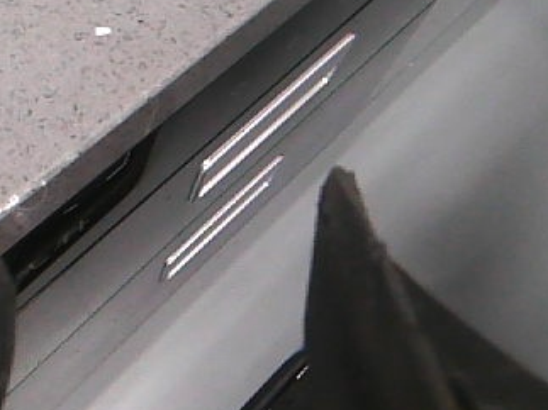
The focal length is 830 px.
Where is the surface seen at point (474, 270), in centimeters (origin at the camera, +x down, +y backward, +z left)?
(7.8, -110.3, -24.8)

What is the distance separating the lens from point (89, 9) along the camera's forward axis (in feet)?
0.967

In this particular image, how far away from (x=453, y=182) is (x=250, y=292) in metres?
0.305

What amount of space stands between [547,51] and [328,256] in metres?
1.203

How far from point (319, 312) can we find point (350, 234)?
1.4cm

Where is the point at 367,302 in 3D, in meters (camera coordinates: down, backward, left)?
(0.011, -0.102, -0.011)

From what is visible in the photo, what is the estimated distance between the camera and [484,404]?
80mm

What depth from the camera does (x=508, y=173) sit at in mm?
1157

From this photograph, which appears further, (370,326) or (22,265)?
(22,265)

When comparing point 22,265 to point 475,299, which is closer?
point 22,265

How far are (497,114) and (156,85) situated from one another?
3.151ft

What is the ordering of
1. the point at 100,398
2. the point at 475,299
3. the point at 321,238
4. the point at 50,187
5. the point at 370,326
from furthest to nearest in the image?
the point at 475,299 > the point at 100,398 > the point at 50,187 > the point at 321,238 > the point at 370,326

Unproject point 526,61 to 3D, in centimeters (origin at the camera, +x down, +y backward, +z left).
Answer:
(-20.6, -122.2, -35.8)

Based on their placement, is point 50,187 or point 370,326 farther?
point 50,187

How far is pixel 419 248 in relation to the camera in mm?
1098

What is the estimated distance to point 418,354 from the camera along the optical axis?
0.297 feet

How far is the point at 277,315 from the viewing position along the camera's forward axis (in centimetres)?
108.5

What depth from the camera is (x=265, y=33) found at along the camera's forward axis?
342 mm

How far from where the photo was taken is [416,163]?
1.133m

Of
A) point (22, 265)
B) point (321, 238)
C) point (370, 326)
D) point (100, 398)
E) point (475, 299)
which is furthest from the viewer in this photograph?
point (475, 299)

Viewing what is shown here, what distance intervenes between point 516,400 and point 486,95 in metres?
1.154

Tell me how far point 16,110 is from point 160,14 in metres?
0.065

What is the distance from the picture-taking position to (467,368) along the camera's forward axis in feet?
0.284
